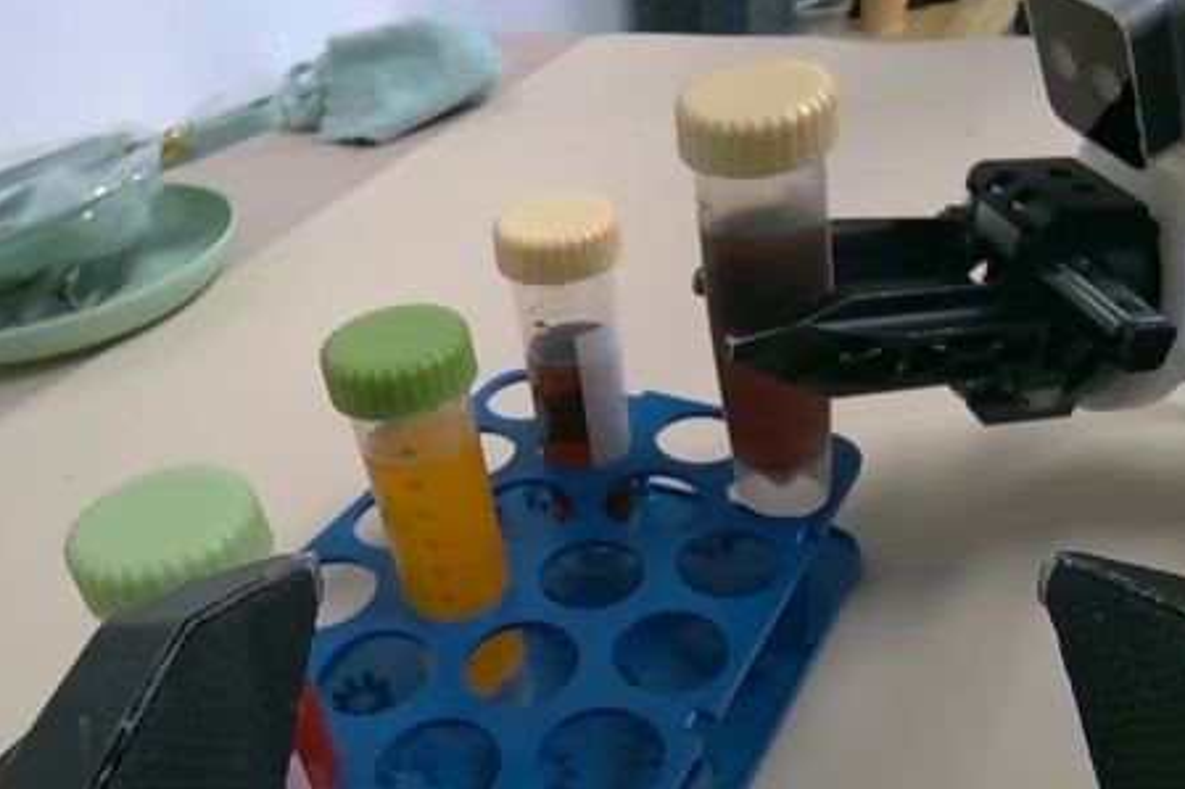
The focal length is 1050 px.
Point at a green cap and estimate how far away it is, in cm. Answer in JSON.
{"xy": [394, 362], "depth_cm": 22.2}
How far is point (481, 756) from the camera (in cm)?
22.9
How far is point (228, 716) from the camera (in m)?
0.079
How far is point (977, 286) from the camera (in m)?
0.254
